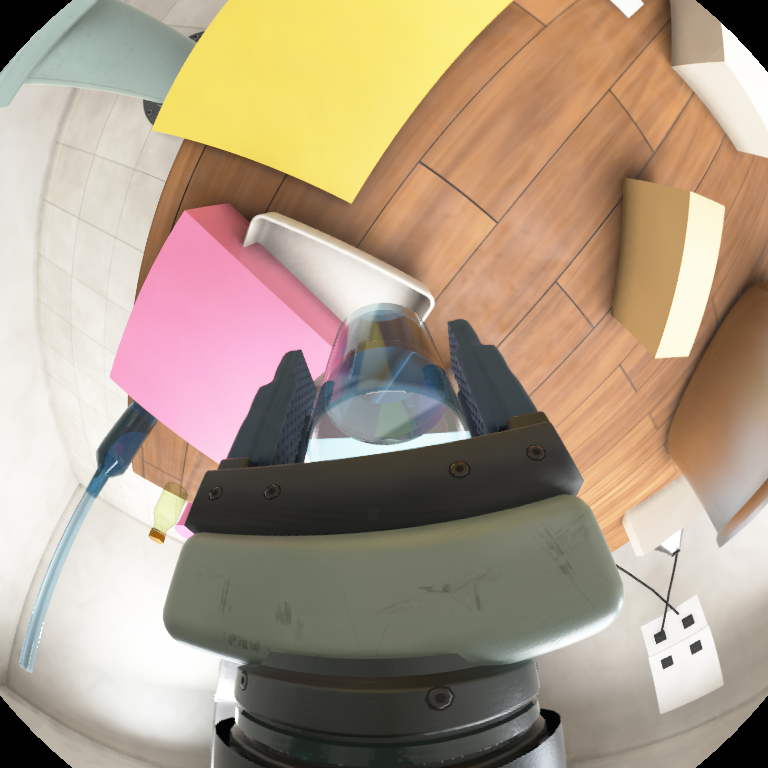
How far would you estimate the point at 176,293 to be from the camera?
24.8 centimetres

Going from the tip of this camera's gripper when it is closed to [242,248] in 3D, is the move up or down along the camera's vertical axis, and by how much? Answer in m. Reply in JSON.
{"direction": "up", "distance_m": 0.122}

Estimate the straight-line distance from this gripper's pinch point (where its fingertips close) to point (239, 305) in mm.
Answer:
188

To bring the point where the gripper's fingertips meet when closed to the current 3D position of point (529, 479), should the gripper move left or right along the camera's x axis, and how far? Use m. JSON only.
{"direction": "right", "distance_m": 0.033}

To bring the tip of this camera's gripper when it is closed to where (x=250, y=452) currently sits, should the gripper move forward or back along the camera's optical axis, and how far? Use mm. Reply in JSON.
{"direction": "back", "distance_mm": 63}

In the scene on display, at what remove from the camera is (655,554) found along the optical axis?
1798 millimetres

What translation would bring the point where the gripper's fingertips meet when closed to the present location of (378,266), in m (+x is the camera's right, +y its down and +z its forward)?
(-0.002, -0.103, 0.127)

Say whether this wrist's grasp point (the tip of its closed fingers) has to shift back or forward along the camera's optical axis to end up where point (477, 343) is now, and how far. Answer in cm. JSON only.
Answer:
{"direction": "back", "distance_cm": 3.5}

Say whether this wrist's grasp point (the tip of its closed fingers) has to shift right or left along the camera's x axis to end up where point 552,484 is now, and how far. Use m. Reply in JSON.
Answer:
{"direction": "right", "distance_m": 0.037}

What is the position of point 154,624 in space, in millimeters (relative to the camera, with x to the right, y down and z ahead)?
(-2492, 2611, 1769)

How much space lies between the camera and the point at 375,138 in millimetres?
235

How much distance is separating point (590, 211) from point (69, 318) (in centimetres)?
237.4

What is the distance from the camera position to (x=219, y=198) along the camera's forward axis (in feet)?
0.906

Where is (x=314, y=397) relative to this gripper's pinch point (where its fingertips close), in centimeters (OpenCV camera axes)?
(-3.4, 2.1, 0.2)

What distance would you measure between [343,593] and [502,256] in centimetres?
38.6

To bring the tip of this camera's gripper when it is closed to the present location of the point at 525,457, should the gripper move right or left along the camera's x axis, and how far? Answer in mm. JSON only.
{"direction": "right", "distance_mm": 34}

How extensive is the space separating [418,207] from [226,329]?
252mm

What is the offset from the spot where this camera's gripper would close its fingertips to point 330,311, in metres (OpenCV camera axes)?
(-0.060, -0.072, 0.190)

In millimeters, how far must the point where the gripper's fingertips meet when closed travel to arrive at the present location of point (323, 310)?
200

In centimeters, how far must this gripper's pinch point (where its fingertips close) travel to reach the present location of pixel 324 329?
16.6
